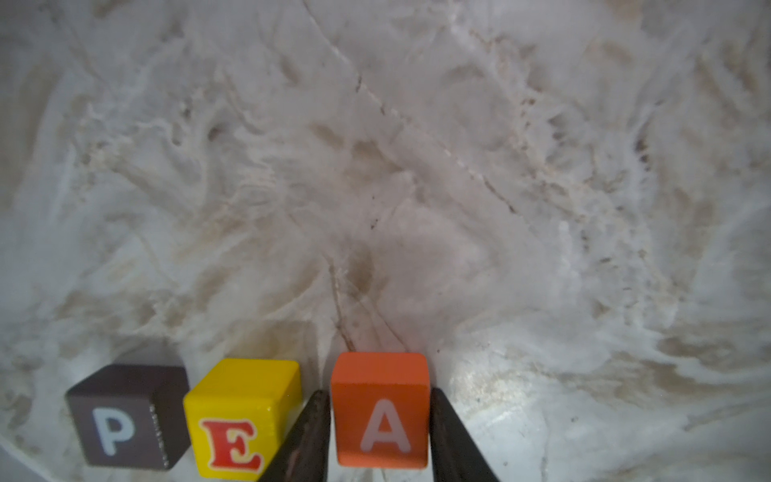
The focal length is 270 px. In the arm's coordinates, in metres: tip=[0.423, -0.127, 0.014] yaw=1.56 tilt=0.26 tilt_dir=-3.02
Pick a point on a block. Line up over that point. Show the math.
Block: at (382, 409)
Going straight down, the gripper lands at: (381, 404)
Error right in the picture ≈ 0.001 m
Error up in the picture ≈ 0.009 m
Picture right, in the arm's axes = (cos(yaw), sin(yaw)) = (cos(1.56), sin(1.56)) = (0.011, 1.000)
Picture up, in the arm's axes = (-sin(yaw), cos(yaw)) = (-1.000, 0.011)
Move = error right × picture right + error up × picture up = 0.001 × (0.011, 1.000) + 0.009 × (-1.000, 0.011) = (-0.009, 0.001) m
Target = tip + move = (0.423, -0.127) + (-0.009, 0.001) = (0.414, -0.126) m
Length of the move = √((-0.009)² + 0.001²) = 0.009 m
Already lined up (within 0.02 m)? 0.009 < 0.02, so yes
